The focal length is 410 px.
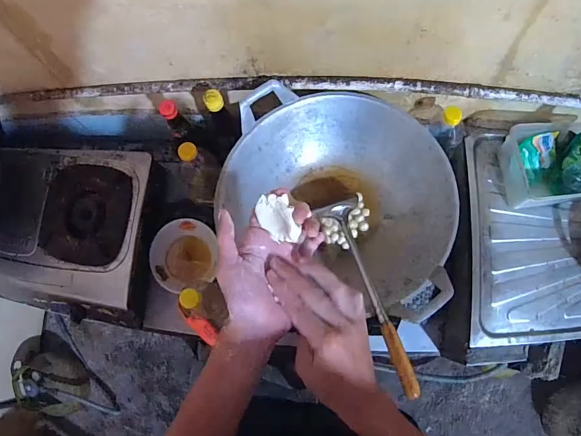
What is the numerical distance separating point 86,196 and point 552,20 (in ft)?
3.046

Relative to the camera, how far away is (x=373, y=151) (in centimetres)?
71.8

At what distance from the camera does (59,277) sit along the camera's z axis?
0.754 metres

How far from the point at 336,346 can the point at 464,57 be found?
49.9 cm

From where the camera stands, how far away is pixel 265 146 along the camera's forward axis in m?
0.701

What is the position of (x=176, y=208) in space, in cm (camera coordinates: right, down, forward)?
(-24.5, -2.0, 85.0)

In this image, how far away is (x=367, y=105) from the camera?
693 millimetres

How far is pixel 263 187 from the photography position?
2.383 ft

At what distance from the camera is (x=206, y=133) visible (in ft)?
2.444

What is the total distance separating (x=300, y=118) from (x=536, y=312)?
1.908ft

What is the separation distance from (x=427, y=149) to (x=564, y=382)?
3.914 feet

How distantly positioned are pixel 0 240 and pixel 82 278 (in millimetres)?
259

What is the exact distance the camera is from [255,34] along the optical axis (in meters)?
0.586

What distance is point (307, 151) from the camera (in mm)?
728

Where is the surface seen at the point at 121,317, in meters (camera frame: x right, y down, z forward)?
(-0.342, 0.209, 0.764)

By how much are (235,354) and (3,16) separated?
64.1 cm

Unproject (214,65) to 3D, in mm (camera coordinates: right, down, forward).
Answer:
(-130, -265, 662)

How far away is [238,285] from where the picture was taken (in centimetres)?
37.1
